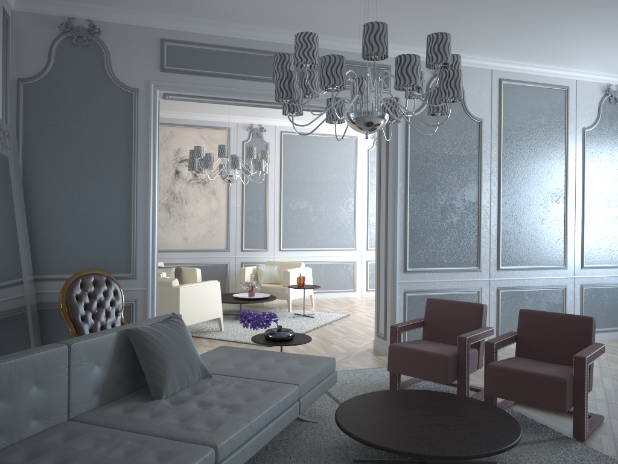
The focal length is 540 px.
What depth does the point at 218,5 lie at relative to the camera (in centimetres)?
387

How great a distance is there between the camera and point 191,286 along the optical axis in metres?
5.33

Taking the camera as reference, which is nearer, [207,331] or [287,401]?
[287,401]

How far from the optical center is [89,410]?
7.52 ft

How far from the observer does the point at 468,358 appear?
3418mm

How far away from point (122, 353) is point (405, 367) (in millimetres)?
1868

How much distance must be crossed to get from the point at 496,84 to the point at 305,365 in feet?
11.4

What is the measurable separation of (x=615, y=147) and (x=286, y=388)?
187 inches

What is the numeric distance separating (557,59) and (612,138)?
1181 mm

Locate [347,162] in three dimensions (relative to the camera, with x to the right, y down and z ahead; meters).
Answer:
(0.62, -0.96, 8.57)

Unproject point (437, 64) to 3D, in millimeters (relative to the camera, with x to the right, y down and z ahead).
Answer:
(601, -737, 2495)

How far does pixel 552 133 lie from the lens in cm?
533

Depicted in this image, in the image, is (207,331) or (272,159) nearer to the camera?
(207,331)

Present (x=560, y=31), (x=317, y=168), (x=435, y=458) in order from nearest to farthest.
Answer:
(x=435, y=458) → (x=560, y=31) → (x=317, y=168)

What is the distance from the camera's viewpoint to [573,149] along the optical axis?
542 cm

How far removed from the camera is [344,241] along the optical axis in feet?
28.0

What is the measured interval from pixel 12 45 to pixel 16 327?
2.01 meters

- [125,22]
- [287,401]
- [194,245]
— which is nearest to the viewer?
[287,401]

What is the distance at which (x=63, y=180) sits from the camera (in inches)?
153

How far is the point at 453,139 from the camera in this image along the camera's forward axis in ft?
16.3

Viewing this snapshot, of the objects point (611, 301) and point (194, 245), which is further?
point (194, 245)

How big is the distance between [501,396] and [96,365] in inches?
86.7

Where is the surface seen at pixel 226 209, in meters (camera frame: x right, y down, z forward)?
(-1.23, -0.20, 7.93)
